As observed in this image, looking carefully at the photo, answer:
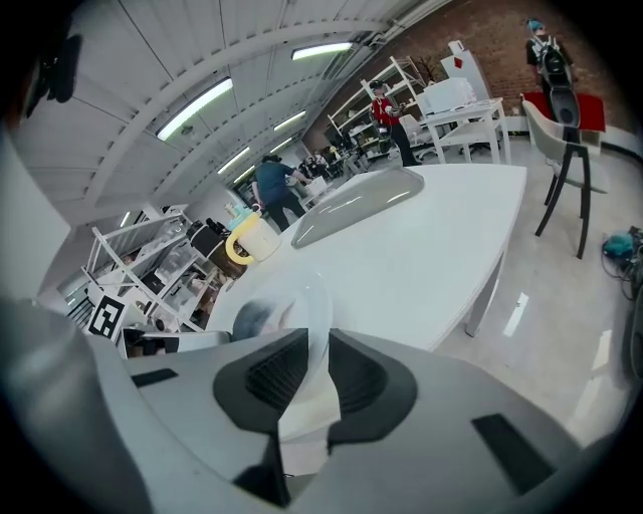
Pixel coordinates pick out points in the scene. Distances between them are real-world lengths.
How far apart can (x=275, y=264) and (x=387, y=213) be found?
305 mm

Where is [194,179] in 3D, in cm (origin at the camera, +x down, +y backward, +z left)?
(-225.0, -339.0, 369.4)

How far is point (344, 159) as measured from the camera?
3367 mm

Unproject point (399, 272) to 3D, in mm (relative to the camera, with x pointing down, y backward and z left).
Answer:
(19, -170, -93)

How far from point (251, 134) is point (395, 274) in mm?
5523

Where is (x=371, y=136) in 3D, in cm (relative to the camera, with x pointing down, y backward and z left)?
(-328.3, -340.8, -135.5)

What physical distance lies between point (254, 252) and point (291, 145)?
642.8 centimetres

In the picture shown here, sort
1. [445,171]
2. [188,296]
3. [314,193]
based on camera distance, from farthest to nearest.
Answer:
[314,193], [188,296], [445,171]

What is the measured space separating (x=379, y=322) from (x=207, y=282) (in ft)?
8.218

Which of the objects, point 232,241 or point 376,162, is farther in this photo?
point 376,162

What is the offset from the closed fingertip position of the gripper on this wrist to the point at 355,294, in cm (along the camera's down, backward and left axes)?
(-0.4, -8.1, -5.0)

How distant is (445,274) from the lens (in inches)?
5.16

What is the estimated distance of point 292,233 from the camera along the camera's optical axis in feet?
1.693

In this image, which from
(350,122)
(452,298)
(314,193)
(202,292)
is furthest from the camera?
(350,122)

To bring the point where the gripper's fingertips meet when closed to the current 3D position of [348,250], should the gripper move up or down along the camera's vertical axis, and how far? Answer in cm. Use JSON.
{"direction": "up", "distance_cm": 6.3}

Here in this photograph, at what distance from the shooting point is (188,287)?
60.20 inches

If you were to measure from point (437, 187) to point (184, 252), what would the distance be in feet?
8.883

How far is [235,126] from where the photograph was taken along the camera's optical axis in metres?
2.706

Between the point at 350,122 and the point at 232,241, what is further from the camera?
the point at 350,122

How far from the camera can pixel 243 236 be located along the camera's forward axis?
1.448 feet

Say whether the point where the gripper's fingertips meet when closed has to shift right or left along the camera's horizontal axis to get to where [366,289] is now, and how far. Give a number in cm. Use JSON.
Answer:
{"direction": "right", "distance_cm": 6.2}

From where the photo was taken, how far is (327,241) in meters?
0.331

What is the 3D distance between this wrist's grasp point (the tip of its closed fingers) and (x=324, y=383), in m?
0.065

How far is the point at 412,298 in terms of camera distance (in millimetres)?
139

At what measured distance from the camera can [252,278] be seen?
437 mm

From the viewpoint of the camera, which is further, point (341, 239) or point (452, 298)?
point (341, 239)

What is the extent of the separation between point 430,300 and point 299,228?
1.358ft
